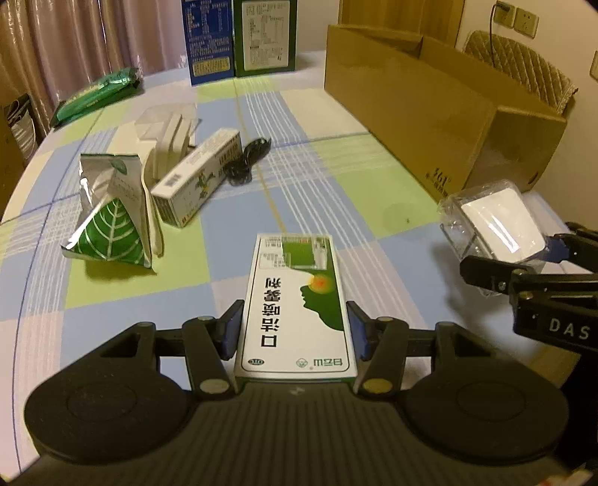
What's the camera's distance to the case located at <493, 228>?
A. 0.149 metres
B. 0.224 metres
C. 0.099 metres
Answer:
A. 0.149 metres
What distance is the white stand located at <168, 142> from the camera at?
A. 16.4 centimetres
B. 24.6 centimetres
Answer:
B. 24.6 centimetres
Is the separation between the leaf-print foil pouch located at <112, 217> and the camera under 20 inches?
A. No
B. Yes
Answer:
B. Yes
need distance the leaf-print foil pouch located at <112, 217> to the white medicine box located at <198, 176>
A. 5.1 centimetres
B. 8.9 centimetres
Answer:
B. 8.9 centimetres
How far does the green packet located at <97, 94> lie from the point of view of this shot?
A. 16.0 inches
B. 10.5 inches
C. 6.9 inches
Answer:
A. 16.0 inches
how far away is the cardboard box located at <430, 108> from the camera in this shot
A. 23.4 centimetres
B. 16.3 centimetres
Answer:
A. 23.4 centimetres
